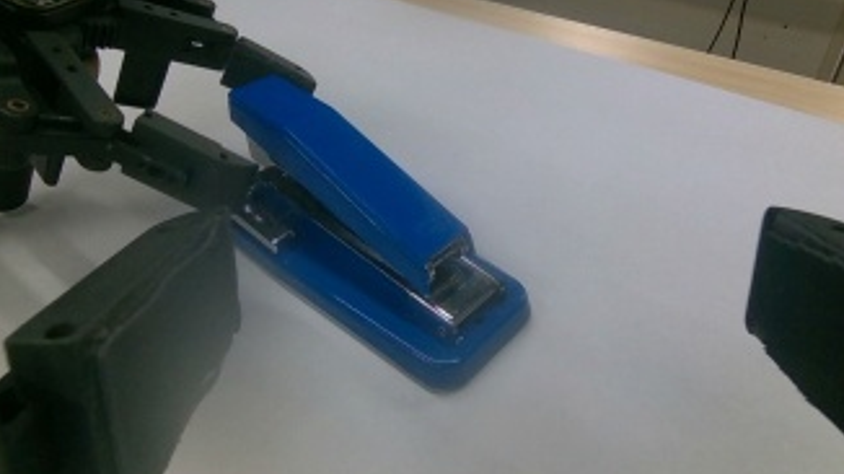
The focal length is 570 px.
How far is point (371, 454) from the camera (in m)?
0.161
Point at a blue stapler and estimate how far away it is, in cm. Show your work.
Location: (345, 226)
Endpoints: (301, 292), (406, 174)
Apparent size = √((406 - 301)² + (292 - 174)²) = 158 px
Actual size ≈ 5.8 cm
Distance from the camera = focal length × actual size / apparent size = 570 × 5.8 / 158 = 20.9 cm
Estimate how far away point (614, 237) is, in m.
0.233
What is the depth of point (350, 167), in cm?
19.5
